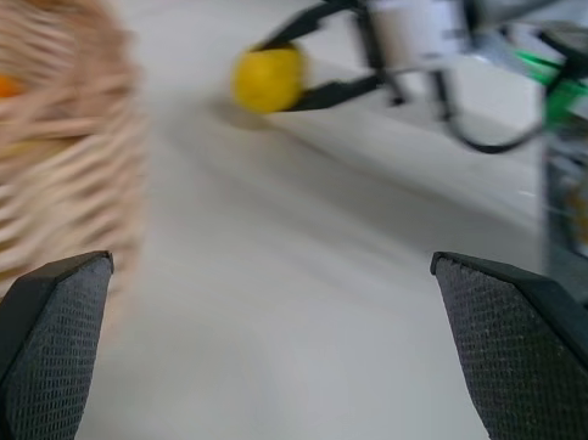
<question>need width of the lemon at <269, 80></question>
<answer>1.9 in</answer>
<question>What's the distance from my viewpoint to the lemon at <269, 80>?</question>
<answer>12.5 in</answer>
